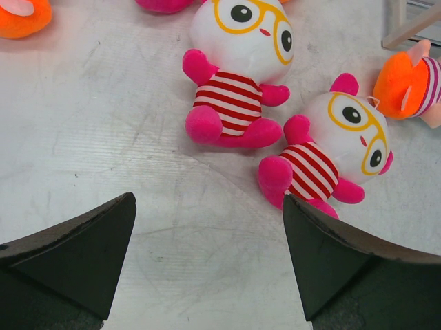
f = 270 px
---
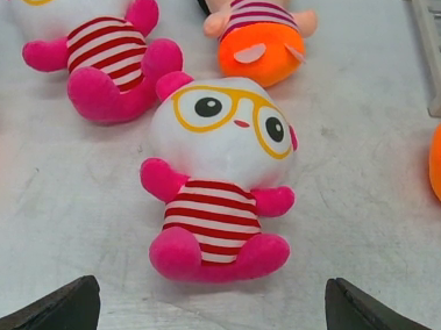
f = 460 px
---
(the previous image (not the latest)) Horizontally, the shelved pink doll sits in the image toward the right.
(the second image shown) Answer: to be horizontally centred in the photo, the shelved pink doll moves right.
